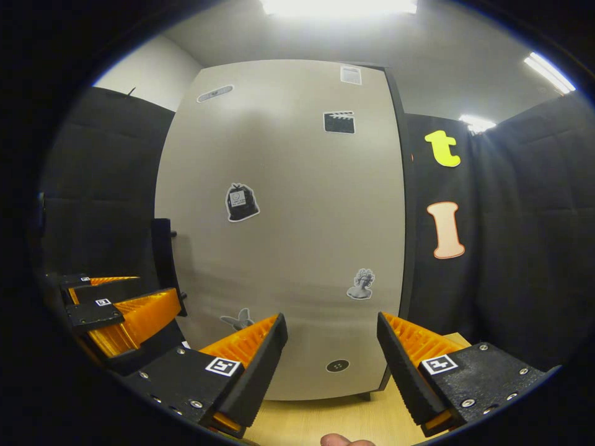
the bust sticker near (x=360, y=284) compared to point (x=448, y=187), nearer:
bust sticker near (x=360, y=284)
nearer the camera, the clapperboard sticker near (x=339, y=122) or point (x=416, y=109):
clapperboard sticker near (x=339, y=122)
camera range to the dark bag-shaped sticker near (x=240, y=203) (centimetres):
25.3
